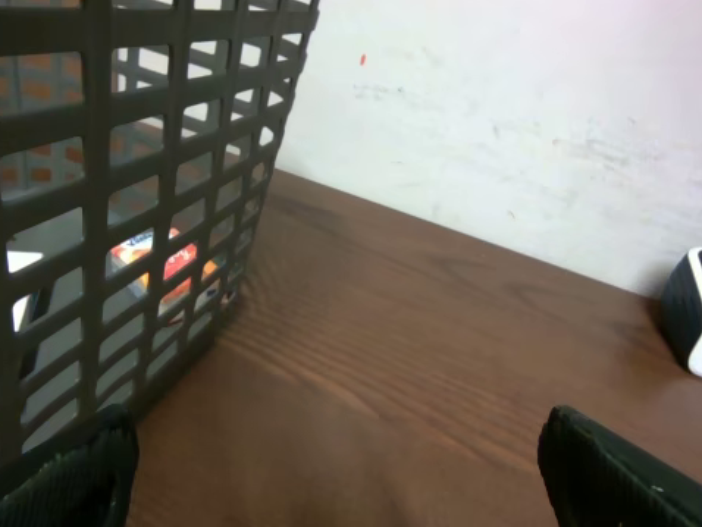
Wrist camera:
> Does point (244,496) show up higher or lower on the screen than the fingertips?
lower
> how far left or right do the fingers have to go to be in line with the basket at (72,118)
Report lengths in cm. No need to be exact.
left by 6
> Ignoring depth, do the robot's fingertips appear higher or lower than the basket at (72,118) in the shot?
lower
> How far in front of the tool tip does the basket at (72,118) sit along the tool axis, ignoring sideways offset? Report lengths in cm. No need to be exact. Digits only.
5
